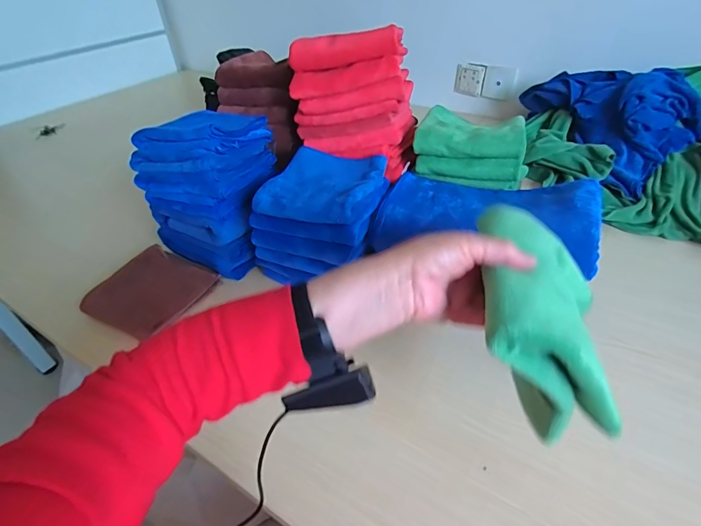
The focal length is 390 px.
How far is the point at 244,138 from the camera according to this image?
61.8 centimetres

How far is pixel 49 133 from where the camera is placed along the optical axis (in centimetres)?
141.5

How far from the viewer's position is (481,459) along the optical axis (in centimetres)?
42.4

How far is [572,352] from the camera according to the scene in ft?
0.838

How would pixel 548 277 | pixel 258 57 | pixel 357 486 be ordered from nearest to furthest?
1. pixel 548 277
2. pixel 357 486
3. pixel 258 57

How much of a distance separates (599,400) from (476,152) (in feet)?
1.356

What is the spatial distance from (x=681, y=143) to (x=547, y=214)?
2.053ft

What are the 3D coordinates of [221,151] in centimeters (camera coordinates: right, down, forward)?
(-19.0, -16.4, 57.8)

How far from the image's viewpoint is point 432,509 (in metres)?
0.410

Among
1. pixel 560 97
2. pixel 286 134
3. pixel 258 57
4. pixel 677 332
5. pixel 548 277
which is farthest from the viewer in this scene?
pixel 560 97

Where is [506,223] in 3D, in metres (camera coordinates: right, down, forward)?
(0.139, -0.036, 0.352)

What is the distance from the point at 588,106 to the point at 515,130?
0.509 m

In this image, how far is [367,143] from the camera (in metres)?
0.626

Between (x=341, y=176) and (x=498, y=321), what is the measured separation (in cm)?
39.2

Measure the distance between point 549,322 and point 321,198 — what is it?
361mm

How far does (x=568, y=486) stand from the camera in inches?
14.98

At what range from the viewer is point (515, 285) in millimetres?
284

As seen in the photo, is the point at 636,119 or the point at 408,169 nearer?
the point at 408,169

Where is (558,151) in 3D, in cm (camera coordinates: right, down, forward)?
(46.6, -25.1, 88.2)

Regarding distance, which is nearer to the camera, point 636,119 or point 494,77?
point 636,119

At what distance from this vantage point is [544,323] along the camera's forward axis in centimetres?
25.9

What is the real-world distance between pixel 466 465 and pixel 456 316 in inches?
7.92

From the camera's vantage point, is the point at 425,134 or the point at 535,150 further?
the point at 535,150
